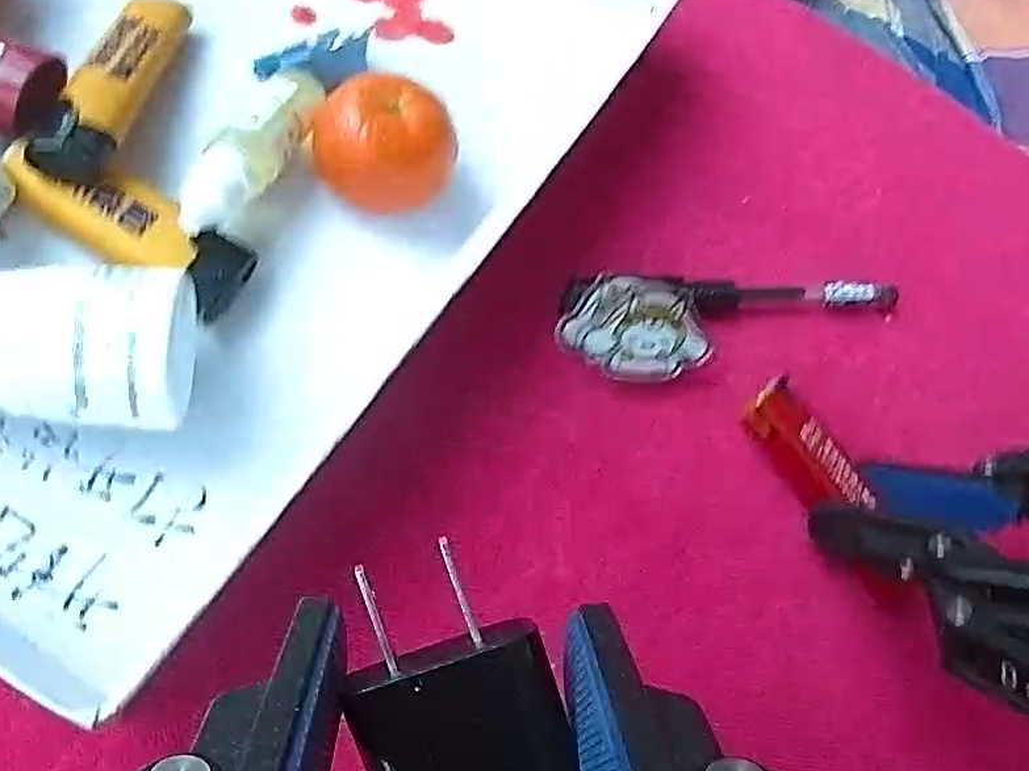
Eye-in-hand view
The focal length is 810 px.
**If I poke the left side of the cartoon charm seen at column 632, row 326, as seen in the image, does it move closer to the black charger seen at column 464, row 740?
A. no B. yes**
A

**If the photo were rotated 90 degrees clockwise, which would be further left: the cartoon charm seen at column 632, row 326 or the black charger seen at column 464, row 740?
A. the cartoon charm B. the black charger**
B

**In a camera coordinate system whose z axis points into the scene, would the black charger seen at column 464, row 740 sit at a higher z than the cartoon charm seen at column 632, row 326?
A. yes B. no**
B

**To bring the cartoon charm seen at column 632, row 326 into the middle of the view after focusing on the black charger seen at column 464, row 740, should I tell the operator to pan right or left?
A. left B. right**
B

